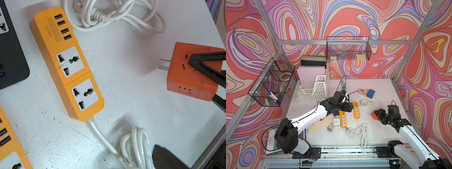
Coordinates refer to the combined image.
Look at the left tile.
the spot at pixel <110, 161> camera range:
12.1 inches.
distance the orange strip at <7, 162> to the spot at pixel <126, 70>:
9.3 inches.
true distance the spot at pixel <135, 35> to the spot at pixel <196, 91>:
5.7 inches.
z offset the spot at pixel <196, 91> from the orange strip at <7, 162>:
4.1 inches.
